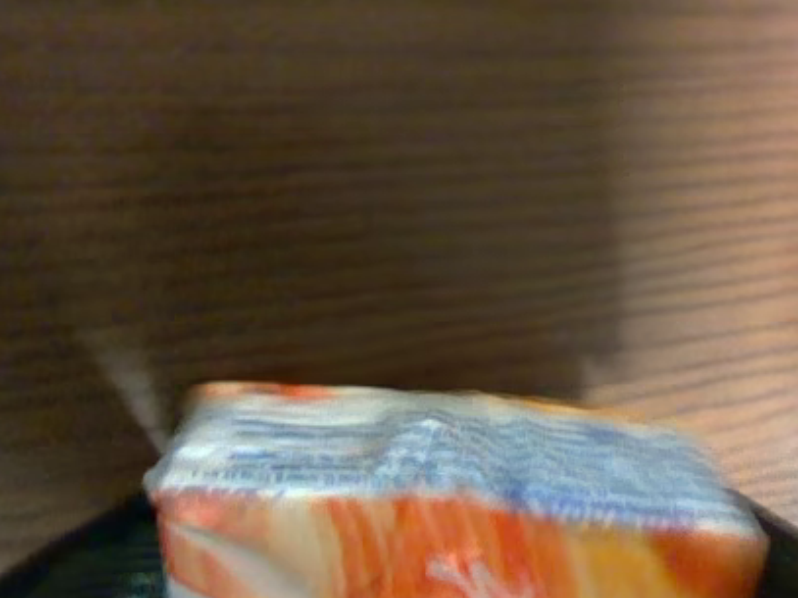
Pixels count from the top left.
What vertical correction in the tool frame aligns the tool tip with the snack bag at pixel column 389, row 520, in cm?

2.1 centimeters up.

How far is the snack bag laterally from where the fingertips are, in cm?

0.3 centimeters left.

